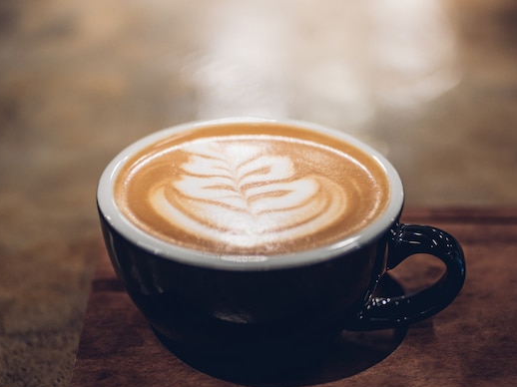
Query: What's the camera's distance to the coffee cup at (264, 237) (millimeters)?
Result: 310 millimeters
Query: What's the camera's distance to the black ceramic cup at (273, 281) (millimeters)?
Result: 291 millimeters
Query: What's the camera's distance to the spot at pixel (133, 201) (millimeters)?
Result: 329 millimeters
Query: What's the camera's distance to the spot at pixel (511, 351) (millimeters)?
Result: 331 millimeters
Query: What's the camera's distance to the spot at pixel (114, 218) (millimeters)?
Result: 311 millimeters
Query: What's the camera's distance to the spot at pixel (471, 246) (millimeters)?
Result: 390 millimeters
